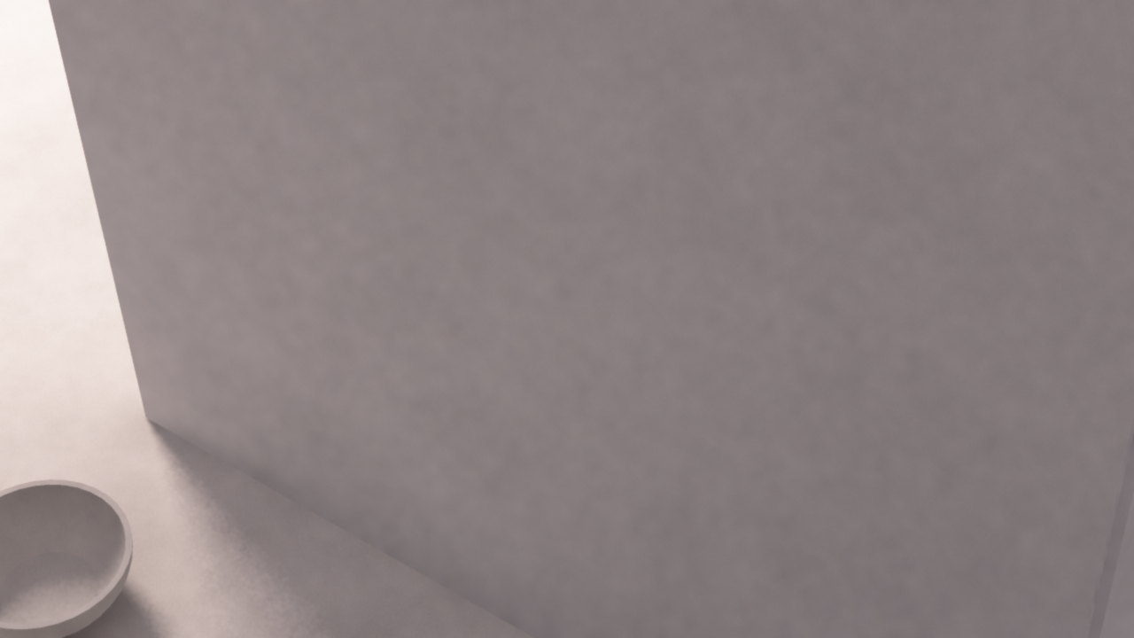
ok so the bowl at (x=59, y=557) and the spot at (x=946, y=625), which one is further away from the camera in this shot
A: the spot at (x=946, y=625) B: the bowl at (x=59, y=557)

B: the bowl at (x=59, y=557)

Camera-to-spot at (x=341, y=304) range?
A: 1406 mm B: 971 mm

B: 971 mm

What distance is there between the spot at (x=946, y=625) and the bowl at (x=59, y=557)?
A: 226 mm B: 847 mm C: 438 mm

C: 438 mm

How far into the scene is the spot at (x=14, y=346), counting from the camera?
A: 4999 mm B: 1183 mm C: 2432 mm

B: 1183 mm

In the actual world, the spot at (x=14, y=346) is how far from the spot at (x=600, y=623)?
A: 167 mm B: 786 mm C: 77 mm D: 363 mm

D: 363 mm

